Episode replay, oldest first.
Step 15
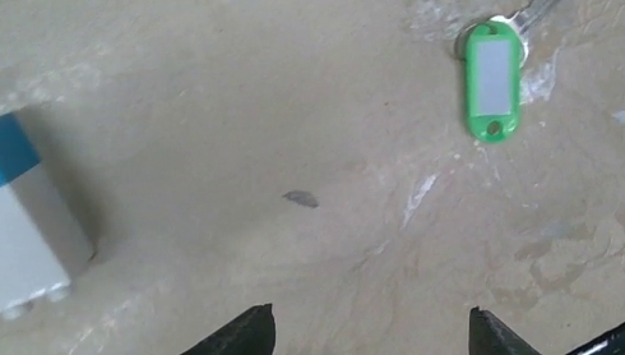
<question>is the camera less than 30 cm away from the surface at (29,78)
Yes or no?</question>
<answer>Yes.</answer>
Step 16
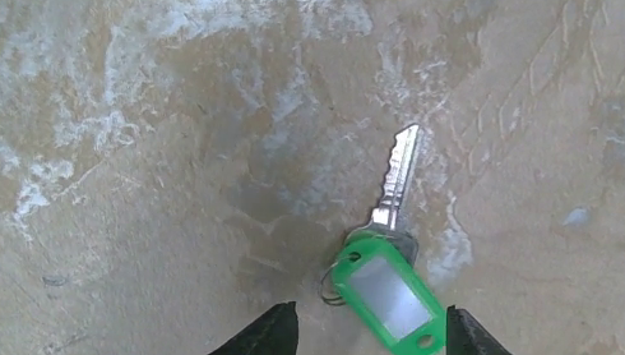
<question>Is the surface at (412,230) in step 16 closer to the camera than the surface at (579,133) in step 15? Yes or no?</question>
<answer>Yes.</answer>
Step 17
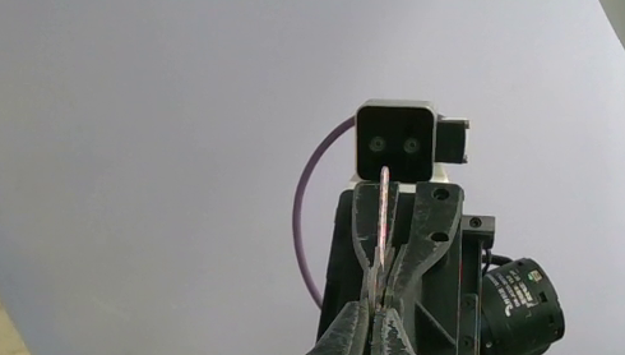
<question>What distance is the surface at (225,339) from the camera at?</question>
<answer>76.8 cm.</answer>
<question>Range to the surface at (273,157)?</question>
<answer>77.2 cm.</answer>
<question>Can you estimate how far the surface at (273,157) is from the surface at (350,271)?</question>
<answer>53.2 cm.</answer>
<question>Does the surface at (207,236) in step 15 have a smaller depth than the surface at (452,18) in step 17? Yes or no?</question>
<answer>Yes.</answer>
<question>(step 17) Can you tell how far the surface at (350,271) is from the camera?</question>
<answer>24.9 cm.</answer>
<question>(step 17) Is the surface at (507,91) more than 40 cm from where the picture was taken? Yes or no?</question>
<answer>Yes.</answer>
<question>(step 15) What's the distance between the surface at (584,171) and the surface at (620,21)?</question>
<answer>6.7 cm.</answer>
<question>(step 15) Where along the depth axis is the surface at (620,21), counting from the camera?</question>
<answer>22.6 cm.</answer>
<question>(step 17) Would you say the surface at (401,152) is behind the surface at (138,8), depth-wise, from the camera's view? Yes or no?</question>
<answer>No.</answer>
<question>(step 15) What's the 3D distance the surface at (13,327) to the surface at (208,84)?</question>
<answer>12.5 cm.</answer>
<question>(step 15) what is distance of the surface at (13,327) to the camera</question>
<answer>23.4 cm.</answer>
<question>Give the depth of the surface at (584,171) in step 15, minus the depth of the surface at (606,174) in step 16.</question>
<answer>6.6 cm.</answer>
